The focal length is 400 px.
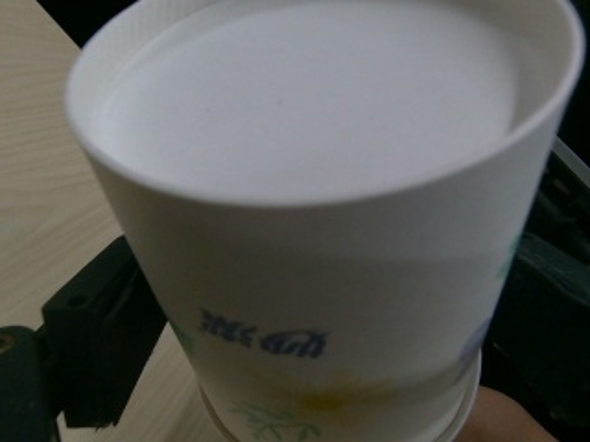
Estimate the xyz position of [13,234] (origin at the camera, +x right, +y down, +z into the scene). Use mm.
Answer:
(-177, 9, 244)

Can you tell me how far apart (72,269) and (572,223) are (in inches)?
10.87

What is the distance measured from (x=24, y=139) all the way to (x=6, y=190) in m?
0.060

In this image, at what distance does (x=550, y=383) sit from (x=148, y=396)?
23.7 centimetres

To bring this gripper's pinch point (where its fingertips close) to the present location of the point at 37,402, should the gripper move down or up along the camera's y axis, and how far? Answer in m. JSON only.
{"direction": "down", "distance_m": 0.017}

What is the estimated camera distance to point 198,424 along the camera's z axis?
0.865 feet

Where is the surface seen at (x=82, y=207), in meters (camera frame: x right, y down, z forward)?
(-0.164, -0.011, 0.300)

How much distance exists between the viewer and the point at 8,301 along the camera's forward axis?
8.55 inches

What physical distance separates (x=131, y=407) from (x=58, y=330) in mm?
204

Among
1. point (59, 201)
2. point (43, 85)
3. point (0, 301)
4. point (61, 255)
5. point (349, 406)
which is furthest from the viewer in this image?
point (43, 85)

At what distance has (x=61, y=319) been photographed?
6.3 cm

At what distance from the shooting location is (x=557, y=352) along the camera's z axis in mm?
70

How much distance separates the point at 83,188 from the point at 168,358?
15.1cm

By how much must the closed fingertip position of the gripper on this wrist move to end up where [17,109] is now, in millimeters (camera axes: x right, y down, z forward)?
(-229, -96, 196)

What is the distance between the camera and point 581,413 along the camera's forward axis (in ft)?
0.229

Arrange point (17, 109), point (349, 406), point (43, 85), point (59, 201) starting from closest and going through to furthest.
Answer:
point (349, 406) → point (59, 201) → point (17, 109) → point (43, 85)

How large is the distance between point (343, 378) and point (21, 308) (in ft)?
0.751

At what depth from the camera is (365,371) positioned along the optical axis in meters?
0.061

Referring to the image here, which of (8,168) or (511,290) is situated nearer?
(511,290)

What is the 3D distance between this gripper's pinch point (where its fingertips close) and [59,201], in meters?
0.252

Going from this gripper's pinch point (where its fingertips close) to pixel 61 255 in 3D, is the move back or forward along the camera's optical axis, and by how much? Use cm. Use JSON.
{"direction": "forward", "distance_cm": 14.9}

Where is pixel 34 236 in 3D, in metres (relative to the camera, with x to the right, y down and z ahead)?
(-0.171, 0.010, 0.254)

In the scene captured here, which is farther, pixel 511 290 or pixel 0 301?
pixel 0 301

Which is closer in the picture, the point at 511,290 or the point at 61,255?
the point at 511,290

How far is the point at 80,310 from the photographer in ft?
0.206

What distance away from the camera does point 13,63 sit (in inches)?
13.30

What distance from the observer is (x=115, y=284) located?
0.234 feet
